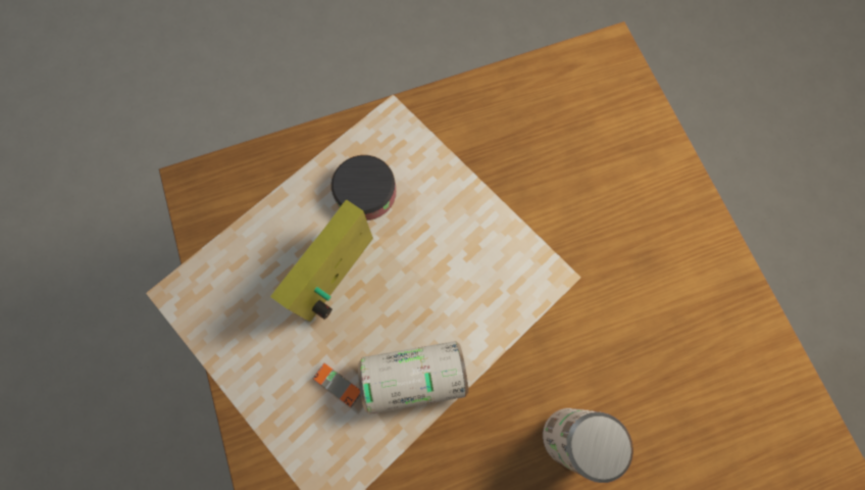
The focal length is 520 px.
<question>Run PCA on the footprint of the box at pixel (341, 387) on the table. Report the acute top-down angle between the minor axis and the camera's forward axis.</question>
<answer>35°</answer>
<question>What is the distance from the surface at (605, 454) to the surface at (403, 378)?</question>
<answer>0.223 meters</answer>
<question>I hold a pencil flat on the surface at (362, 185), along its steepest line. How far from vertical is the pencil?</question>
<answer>90°</answer>
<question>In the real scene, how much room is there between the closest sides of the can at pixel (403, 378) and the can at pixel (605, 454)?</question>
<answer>0.101 meters</answer>
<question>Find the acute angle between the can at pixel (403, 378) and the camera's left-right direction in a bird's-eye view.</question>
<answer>10°</answer>
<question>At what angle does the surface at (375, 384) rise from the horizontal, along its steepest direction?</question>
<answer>3°</answer>
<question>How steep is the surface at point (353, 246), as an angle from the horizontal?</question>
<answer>90°</answer>
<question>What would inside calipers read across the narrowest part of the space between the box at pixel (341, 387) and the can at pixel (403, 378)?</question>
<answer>0.005 meters</answer>
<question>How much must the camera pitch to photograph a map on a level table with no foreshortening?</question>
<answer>16°</answer>
